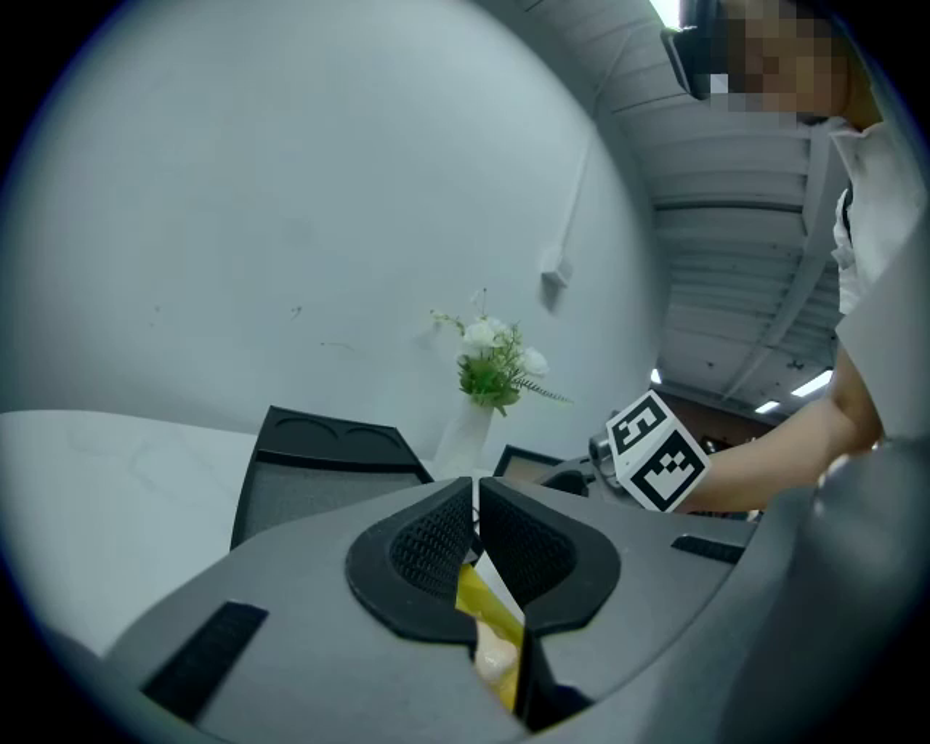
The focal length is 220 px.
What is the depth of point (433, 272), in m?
0.404
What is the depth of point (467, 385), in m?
0.337
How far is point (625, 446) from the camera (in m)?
0.155
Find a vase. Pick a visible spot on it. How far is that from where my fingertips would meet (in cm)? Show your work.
Where the fingertips would meet: at (483, 472), depth ≈ 11.0 cm
Vase: at (457, 458), depth ≈ 35.4 cm
Ahead = object depth - fingertip depth = 35.4 - 11.0 = 24.4 cm
Right of the fingertips ≈ -2.8 cm
Down from the fingertips ≈ 9.3 cm
Distance = √(ahead² + right² + down²) = √(24.4² + (-2.8)² + 9.3²) = 26.3 cm
